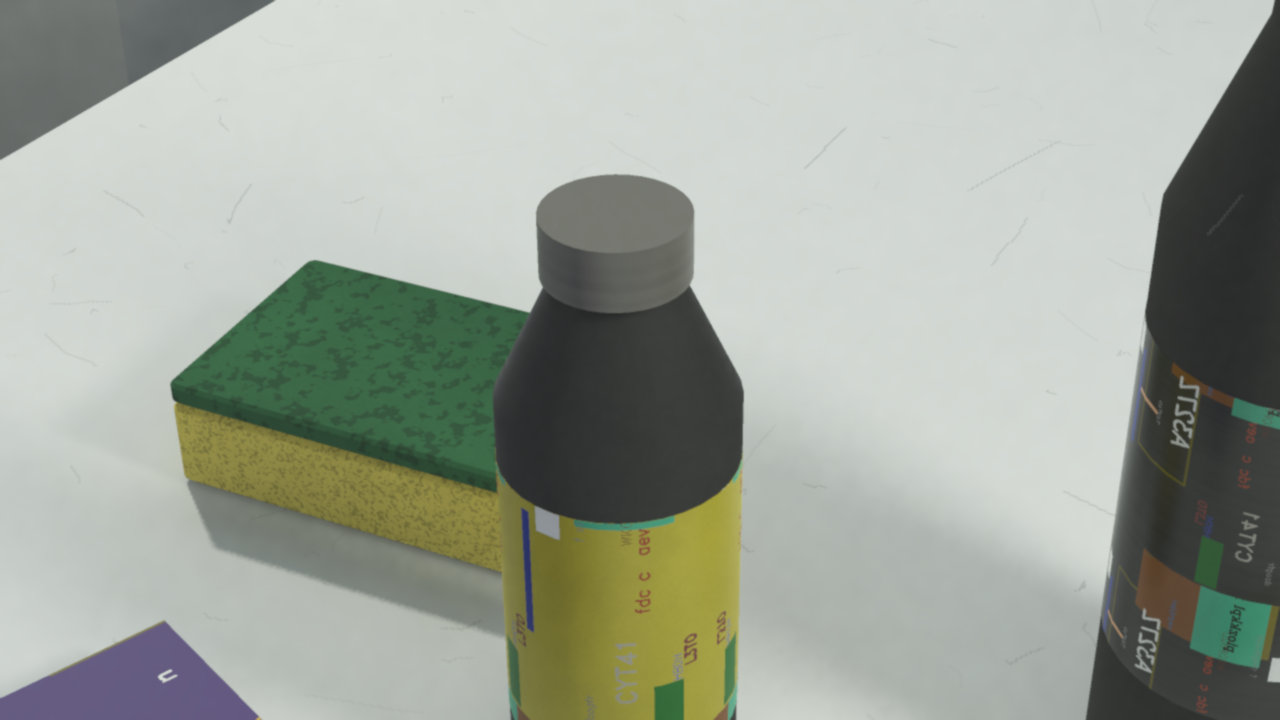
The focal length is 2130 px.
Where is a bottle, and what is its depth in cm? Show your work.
Position in the image: (619, 469)
Endpoints: (495, 447), (742, 447)
Size in the image = 742 - 495 = 247 px
True size ≈ 4.9 cm
Depth = focal length * true size / size in the image = 2130 * 4.9 / 247 = 42.3 cm
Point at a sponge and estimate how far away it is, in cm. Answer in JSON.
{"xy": [357, 408], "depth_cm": 53.0}
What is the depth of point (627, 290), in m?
0.394
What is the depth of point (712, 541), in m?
0.424
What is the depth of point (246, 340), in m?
0.557
